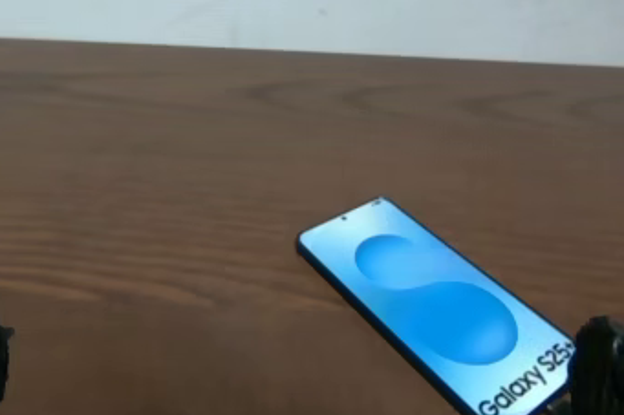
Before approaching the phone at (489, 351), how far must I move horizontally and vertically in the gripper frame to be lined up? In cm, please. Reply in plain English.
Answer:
To line the gripper up with the phone at (489, 351) in its own frame, it should move 9.9 centimeters right and 14.7 centimeters down.
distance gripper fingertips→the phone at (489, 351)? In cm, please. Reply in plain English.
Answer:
Distance from the claw tips to the phone is estimated at 22.9 centimeters.
